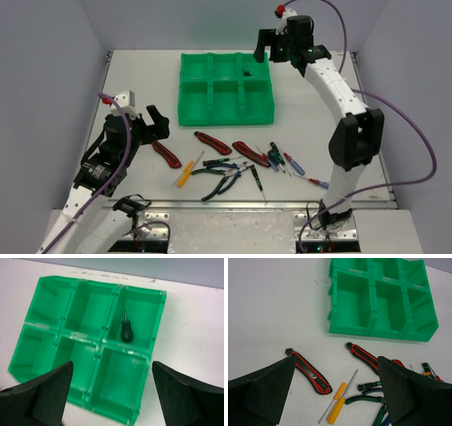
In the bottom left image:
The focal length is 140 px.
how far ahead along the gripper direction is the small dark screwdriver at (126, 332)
18.3cm.
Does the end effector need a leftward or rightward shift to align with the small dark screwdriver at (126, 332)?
Right.
